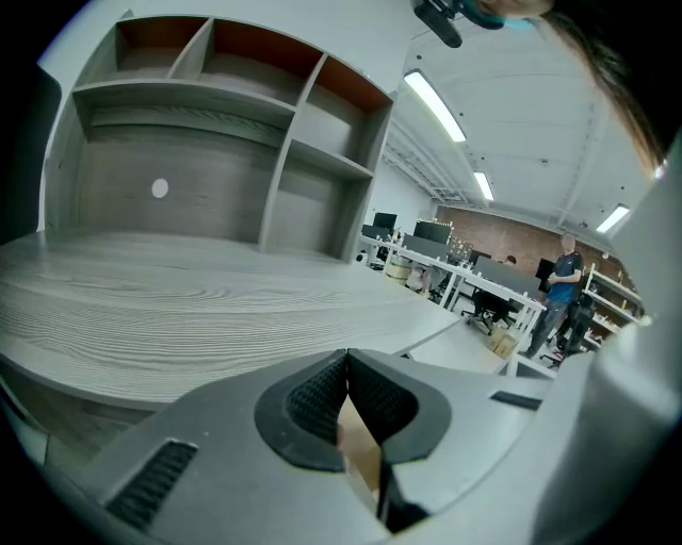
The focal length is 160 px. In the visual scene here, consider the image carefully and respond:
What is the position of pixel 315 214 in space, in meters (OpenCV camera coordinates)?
(-0.085, -0.190, 0.509)

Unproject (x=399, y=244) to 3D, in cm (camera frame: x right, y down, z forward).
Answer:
(101.6, -49.4, 274.2)

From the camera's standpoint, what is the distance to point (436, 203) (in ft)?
14.296

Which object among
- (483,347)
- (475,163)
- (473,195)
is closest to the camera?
(483,347)

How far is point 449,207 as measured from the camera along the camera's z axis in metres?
4.176

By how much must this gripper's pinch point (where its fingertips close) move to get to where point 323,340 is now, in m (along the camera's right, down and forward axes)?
(-0.025, 0.010, 0.032)

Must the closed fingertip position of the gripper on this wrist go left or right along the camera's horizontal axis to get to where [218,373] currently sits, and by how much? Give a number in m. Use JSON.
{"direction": "left", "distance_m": 0.086}

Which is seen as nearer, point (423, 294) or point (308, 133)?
point (308, 133)

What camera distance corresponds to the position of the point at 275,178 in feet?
1.002

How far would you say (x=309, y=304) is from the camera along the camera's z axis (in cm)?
19.8

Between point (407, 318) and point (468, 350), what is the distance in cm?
185.0

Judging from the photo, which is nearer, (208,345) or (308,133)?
(208,345)

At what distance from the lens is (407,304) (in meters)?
0.286

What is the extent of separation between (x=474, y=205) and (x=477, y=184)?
1.152 m

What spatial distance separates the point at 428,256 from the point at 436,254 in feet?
0.379

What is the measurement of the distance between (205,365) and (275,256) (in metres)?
0.310

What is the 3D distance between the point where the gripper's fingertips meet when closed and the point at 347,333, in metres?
0.053

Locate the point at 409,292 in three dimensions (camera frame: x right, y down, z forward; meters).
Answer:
(0.165, 0.049, 0.373)

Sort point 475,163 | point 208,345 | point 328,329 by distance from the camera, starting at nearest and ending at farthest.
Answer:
point 208,345, point 328,329, point 475,163

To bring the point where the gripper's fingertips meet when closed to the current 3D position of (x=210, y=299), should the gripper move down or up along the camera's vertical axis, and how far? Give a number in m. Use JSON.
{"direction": "up", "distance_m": 0.024}

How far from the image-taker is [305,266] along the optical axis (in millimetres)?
345

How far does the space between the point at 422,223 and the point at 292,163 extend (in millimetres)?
2452

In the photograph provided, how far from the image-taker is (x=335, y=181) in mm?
496

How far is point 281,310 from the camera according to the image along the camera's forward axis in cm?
16.8

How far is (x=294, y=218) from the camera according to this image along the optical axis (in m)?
0.477

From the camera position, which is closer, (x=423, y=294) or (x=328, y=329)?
(x=328, y=329)

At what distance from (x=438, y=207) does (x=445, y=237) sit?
10.919 ft
